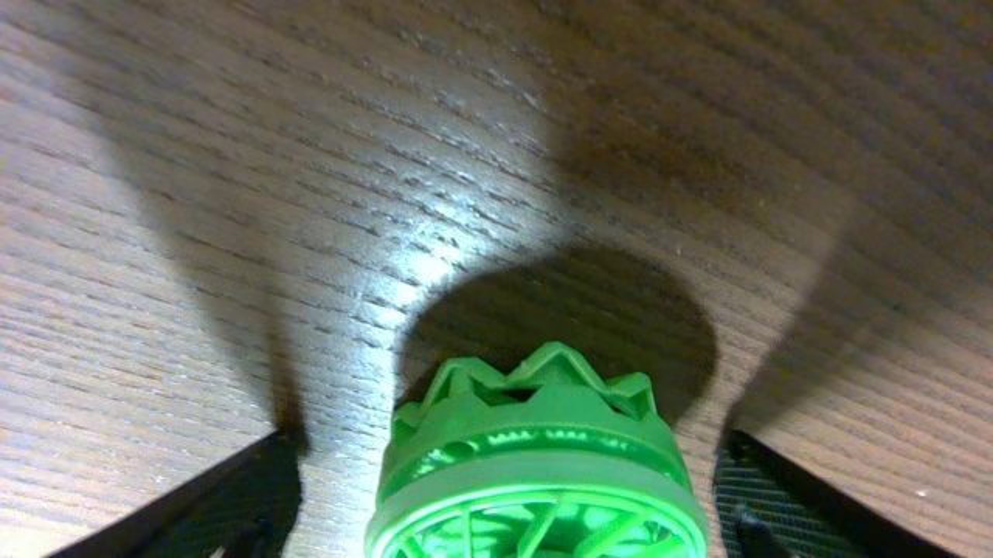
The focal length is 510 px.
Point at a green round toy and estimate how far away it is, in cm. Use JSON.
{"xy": [536, 467], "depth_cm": 6.2}
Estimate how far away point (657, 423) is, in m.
0.074
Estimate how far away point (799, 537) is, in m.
0.071
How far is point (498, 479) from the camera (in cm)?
6.1
